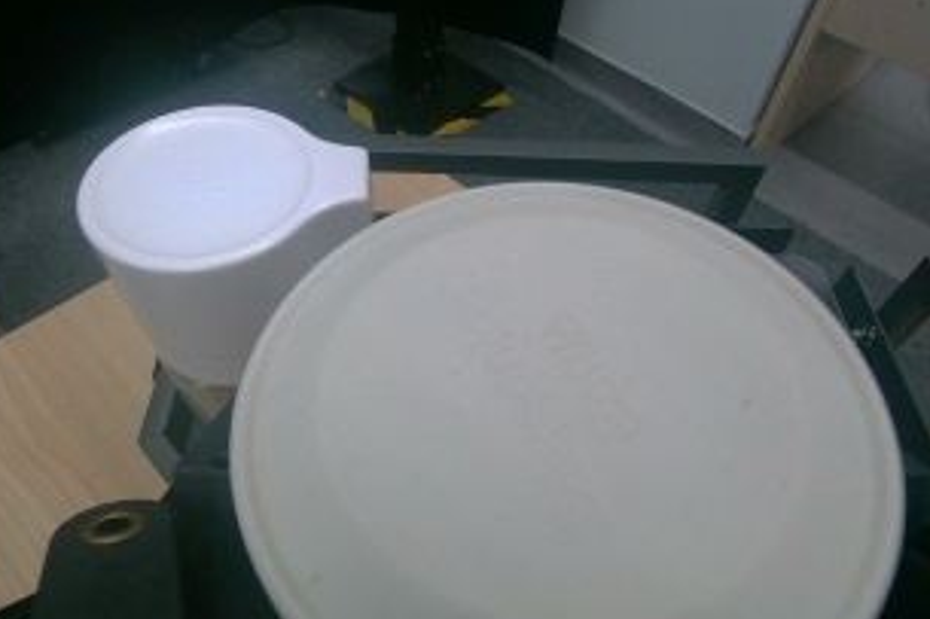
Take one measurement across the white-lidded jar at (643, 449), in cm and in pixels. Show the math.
True size ≈ 7.1 cm
Endpoints: (230, 449), (897, 449)
Size in pixels = 897 − 230 = 667 px
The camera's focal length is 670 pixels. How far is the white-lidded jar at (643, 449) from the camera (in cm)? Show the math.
Depth = focal length × true size / size in pixels = 670 × 7.1 / 667 = 7.1 cm
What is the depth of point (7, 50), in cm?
124.9
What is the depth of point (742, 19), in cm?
146.8
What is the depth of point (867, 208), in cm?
150.9
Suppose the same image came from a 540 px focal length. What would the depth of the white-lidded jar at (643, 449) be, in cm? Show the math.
Depth = focal length × true size / size in pixels = 540 × 7.1 / 667 = 5.7 cm
